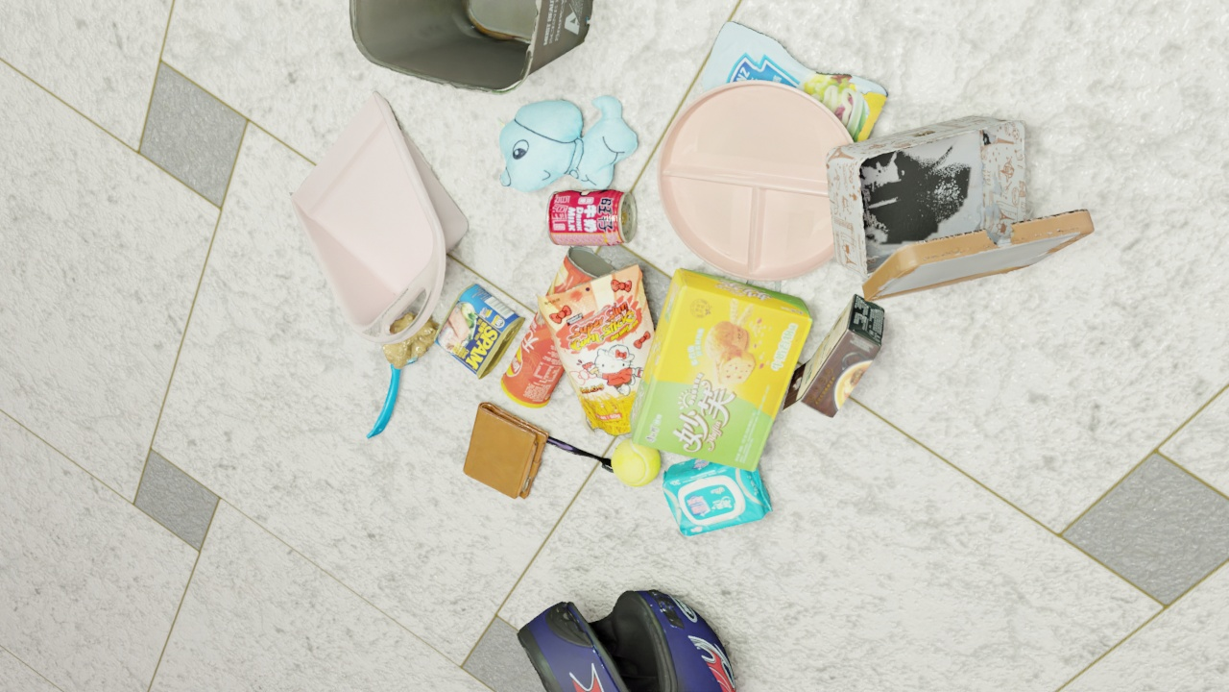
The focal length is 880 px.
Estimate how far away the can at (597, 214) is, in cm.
104.6
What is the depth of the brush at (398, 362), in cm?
124.2
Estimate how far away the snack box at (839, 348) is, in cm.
99.3
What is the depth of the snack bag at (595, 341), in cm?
107.9
